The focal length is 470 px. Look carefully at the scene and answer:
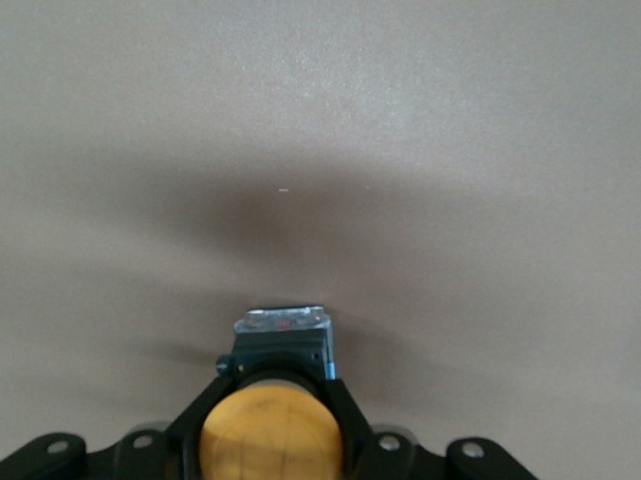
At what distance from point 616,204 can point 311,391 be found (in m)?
0.147

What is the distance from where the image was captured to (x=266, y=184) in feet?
0.620

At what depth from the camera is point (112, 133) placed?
7.28 inches

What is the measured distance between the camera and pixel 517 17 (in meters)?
0.177

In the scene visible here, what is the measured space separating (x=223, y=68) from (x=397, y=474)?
151 mm

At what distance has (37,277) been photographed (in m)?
0.196

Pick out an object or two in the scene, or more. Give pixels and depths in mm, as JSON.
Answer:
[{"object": "yellow cap", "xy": [271, 450], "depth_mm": 122}]

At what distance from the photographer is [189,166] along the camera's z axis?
188 mm

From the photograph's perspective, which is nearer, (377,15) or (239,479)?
(239,479)

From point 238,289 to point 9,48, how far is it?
5.12 inches

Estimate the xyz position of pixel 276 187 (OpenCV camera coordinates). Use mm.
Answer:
(-18, -21, 189)

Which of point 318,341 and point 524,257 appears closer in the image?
point 318,341

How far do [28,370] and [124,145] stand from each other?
109 mm

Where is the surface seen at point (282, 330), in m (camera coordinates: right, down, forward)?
(-0.014, 0.034, 0.175)

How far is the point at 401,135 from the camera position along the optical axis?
0.609ft

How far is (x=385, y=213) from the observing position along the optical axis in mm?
192

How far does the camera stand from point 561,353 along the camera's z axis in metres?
0.203

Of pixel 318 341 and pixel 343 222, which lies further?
pixel 343 222
